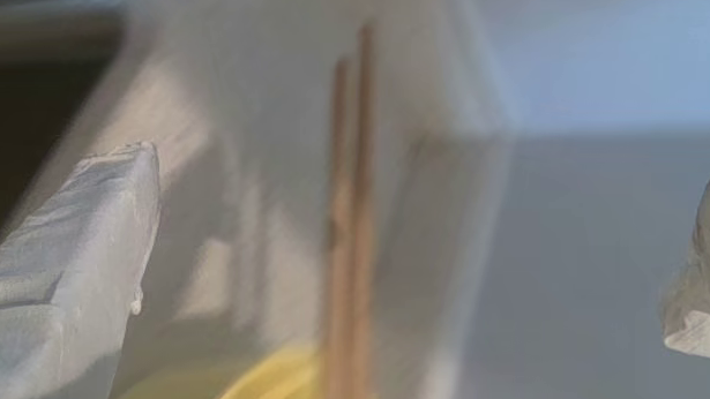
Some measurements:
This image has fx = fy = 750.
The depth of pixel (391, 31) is 14.4 inches.
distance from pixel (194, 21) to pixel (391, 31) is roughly 4.8 inches
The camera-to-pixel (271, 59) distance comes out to 12.1 inches.
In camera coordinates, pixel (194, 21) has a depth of 10.8 inches.
